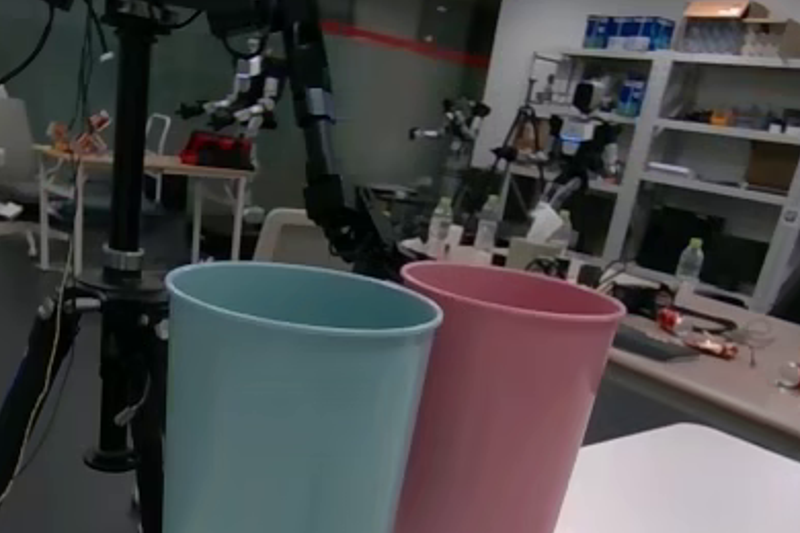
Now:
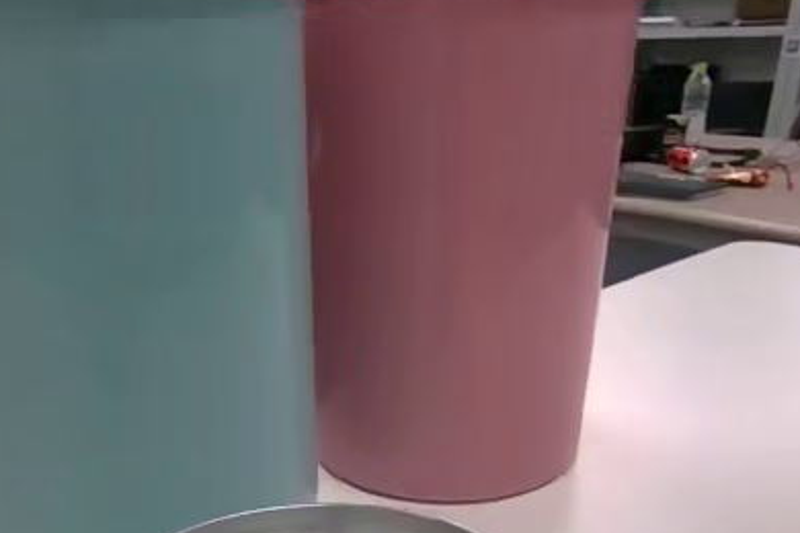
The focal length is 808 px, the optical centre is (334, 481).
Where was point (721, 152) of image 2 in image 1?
[703, 317]
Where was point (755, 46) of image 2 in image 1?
[758, 208]
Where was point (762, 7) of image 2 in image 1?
[768, 175]
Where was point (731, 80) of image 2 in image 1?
[733, 234]
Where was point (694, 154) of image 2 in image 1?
[679, 319]
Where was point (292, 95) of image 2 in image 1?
[427, 373]
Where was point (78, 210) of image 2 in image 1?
[325, 428]
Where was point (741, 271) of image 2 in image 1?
[683, 451]
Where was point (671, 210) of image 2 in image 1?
[650, 368]
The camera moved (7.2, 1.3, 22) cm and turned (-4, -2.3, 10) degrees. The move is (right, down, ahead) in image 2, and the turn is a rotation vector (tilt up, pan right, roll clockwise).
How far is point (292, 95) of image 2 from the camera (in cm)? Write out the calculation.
Match in image 1: (427, 373)
Lens distortion: small
Corrected for the turn = (427, 373) rotated by (4, 2.3, -10) degrees = (436, 297)
Shift in y = 297 - 95 = 202 px
Pixels from centre = 297 - 481 = -184 px
Depth = (focal length * move down - pixels from centre * move ahead) / shift = (808 * 1.3 - (-184) * 22) / 202 = (1050.4 - (-4048)) / 202 = 5098.4 / 202 = 25.2 cm
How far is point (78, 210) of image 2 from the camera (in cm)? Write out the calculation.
Match in image 1: (325, 428)
Lens distortion: small
Corrected for the turn = (325, 428) rotated by (4, 2.3, -10) degrees = (343, 371)
Shift in x = 343 - 78 = 265 px
Pixels from centre = 343 - 334 = 9 px
Depth = (focal length * move right - pixels from centre * move ahead) / shift = (808 * 7.2 - 9 * 22) / 265 = (5817.6 - 198) / 265 = 5619.6 / 265 = 21.2 cm
